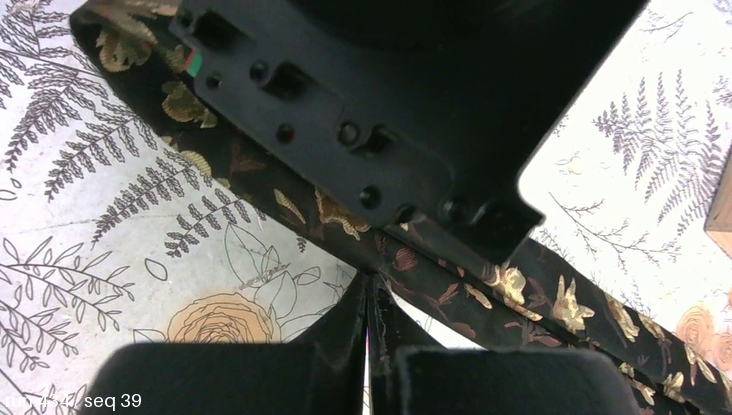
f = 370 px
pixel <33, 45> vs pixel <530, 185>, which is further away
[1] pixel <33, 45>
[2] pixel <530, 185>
2

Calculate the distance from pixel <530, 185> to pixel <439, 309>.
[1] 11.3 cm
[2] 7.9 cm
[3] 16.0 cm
2

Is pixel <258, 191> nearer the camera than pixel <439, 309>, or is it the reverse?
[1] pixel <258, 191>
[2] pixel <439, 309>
1

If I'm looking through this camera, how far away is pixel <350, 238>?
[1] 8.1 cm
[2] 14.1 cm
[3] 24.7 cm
2

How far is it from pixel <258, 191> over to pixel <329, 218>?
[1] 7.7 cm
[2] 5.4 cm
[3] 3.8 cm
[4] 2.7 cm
4

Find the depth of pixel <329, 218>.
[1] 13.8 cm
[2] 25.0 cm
1

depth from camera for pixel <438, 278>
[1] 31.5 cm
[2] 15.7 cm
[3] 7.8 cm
2

